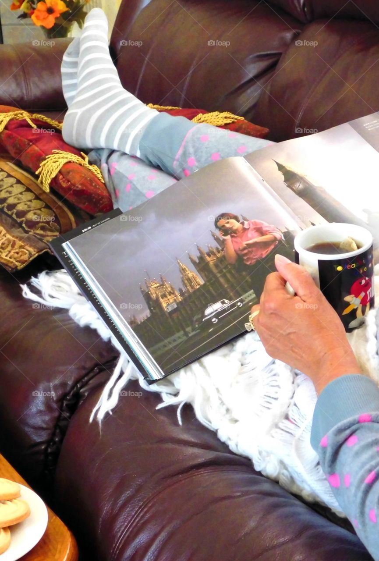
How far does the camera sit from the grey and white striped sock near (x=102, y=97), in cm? 132.8 cm
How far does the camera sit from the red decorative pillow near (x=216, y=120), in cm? 135.0 cm
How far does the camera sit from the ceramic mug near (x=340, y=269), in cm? 88.4 cm
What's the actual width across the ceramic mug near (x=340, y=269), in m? 0.068 m
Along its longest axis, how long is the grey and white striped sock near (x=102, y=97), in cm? 22.2 cm
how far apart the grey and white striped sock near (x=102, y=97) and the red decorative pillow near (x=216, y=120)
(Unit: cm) 18.4 cm
